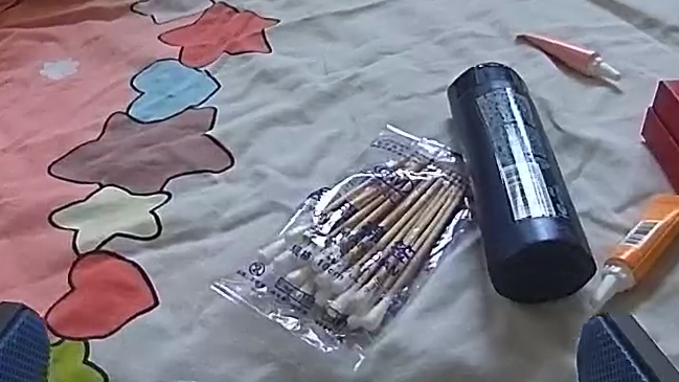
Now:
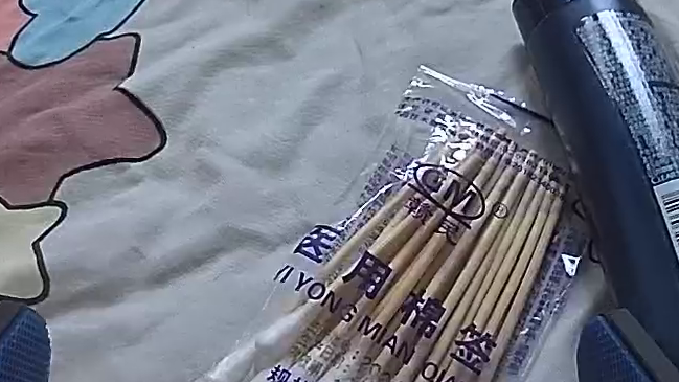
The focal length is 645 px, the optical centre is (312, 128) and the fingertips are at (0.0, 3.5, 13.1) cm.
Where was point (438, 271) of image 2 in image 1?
[387, 216]
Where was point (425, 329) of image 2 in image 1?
[377, 241]
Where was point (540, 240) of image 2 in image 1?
[449, 208]
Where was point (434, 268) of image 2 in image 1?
[384, 215]
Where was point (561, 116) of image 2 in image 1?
[466, 152]
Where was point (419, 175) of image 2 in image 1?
[378, 174]
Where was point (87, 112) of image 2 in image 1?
[184, 146]
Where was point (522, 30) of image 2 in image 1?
[451, 106]
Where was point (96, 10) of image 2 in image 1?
[186, 92]
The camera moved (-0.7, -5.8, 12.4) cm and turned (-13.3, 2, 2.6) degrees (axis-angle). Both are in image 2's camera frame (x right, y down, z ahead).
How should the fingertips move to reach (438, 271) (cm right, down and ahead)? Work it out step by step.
Match in image 1: (387, 216)
Lens distortion: small
Without the rotation = (387, 216) rotated by (13.3, -2, -2.6) degrees = (364, 63)
Shift in y = 63 - 271 = -208 px
Pixels from centre = 63 - 128 = -65 px
Depth = (focal length * move down - pixels from centre * move ahead) / shift = (645 * (-5.8) - (-65) * 12.4) / (-208) = (-3741 - (-806)) / (-208) = -2935 / (-208) = 14.1 cm
Right of the camera: about 2.9 cm
Down from the camera: about 3.2 cm
From the fingertips = (right, down, depth) - fingertips = (2.9, 3.2, 14.1) - (0.0, 3.5, 13.1) = (2.9, -0.3, 1.0) cm
Would the fingertips close on that exact spot? maybe
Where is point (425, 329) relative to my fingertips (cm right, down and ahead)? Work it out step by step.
Match in image 1: (377, 241)
Lens distortion: small
Without the rotation = (377, 241) rotated by (13.3, -2, -2.6) degrees = (355, 88)
Shift in y = 88 - 329 = -241 px
Pixels from centre = 88 - 128 = -40 px
Depth = (focal length * move down - pixels from centre * move ahead) / shift = (645 * (-5.8) - (-40) * 12.4) / (-241) = (-3741 - (-496)) / (-241) = -3245 / (-241) = 13.5 cm
Right of the camera: about 2.5 cm
Down from the camera: about 4.4 cm
From the fingertips = (right, down, depth) - fingertips = (2.5, 4.4, 13.5) - (0.0, 3.5, 13.1) = (2.5, 0.9, 0.4) cm
Would the fingertips close on that exact spot? maybe
